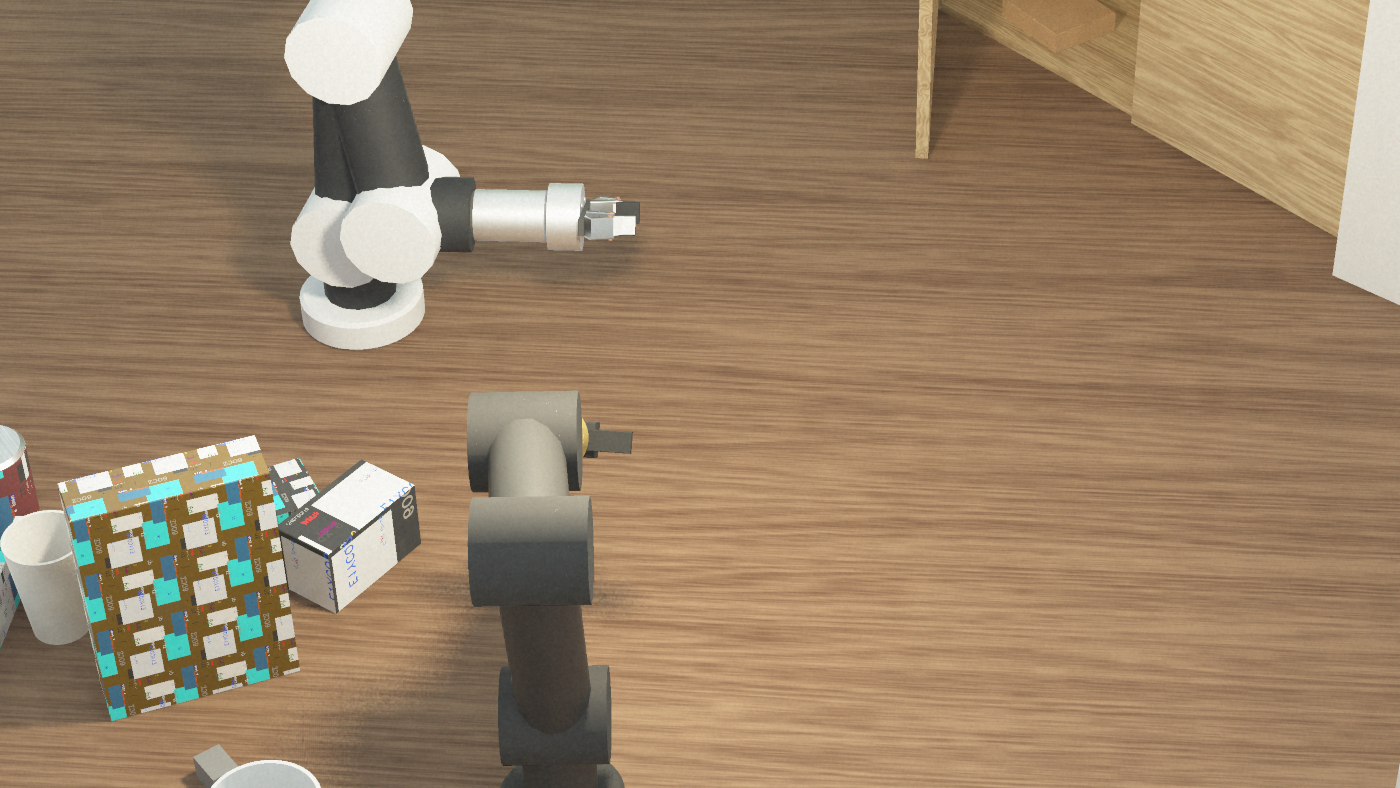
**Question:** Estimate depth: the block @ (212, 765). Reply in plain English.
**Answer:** I'd estimate 2.44 metres.

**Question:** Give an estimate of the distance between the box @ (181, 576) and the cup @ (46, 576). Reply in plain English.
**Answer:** I get 0.16 metres.

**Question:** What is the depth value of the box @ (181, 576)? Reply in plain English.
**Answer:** It's about 2.45 metres away.

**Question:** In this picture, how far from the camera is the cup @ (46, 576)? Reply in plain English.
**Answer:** The camera is 2.54 metres from the cup @ (46, 576).

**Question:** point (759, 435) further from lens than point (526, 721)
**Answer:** yep

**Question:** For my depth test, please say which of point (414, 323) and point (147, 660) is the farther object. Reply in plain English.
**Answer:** Point (414, 323), I'd say.

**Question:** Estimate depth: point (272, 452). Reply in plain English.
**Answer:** That's 2.81 metres.

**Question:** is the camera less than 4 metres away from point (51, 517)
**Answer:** yep

